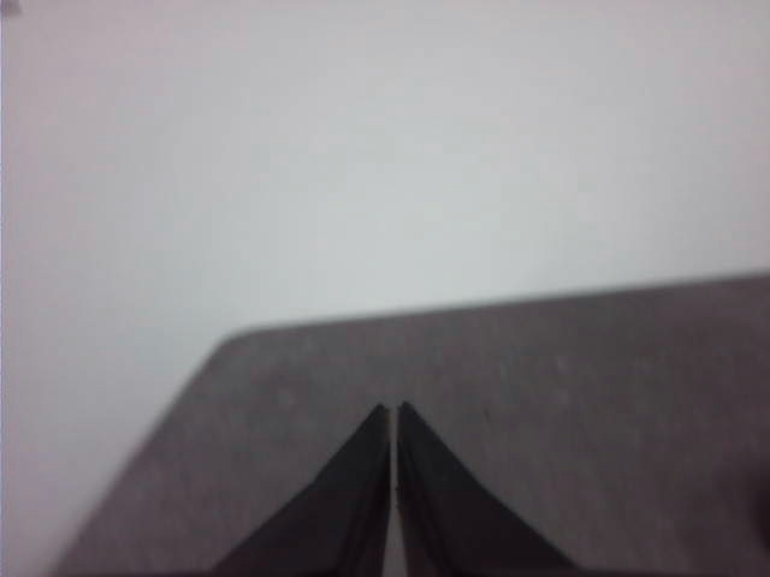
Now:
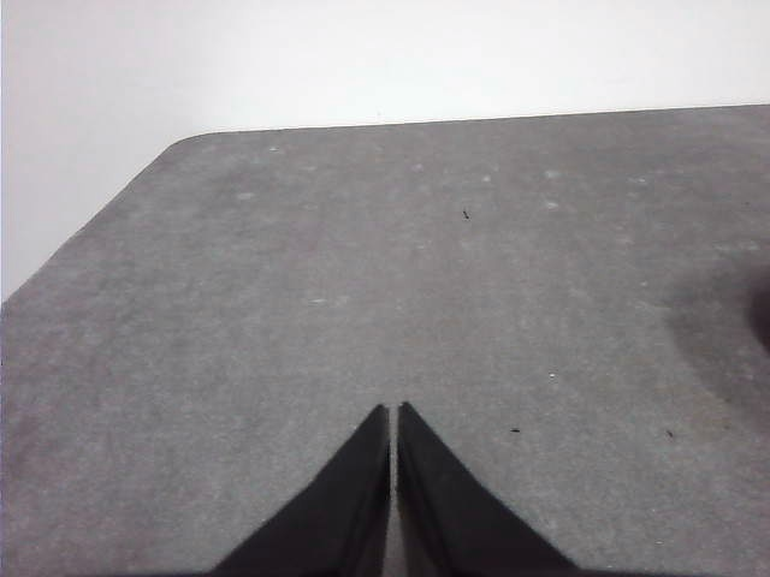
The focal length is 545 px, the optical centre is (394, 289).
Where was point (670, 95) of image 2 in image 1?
[661, 272]
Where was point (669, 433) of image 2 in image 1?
out of view
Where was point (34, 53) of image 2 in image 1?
[100, 276]
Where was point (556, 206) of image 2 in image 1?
[567, 402]
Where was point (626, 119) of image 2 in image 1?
[623, 298]
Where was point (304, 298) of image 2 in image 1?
hidden
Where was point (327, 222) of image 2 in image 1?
hidden
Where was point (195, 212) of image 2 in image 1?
[241, 422]
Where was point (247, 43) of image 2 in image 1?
[283, 257]
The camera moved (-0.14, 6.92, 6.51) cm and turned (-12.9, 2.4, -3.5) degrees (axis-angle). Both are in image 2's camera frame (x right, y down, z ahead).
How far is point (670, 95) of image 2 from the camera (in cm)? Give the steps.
In image 1: (661, 272)
Lens distortion: small
Corrected for the turn = (661, 272) rotated by (12.9, -2.4, 3.5) degrees = (645, 164)
Parallax in y = 164 - 95 = 69 px
Pixels from centre = 164 - 289 = -125 px
Depth = (focal length × move down - pixels from centre × move ahead) / parallax = (545 × 6.92 - (-125) × 6.51) / 69 = (3771.4 - (-813.75)) / 69 = 4585.15 / 69 = 66.5 cm
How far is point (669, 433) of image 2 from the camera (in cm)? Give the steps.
In image 1: out of view, so can't triangulate
Depth by eye ≈ 26.3 cm
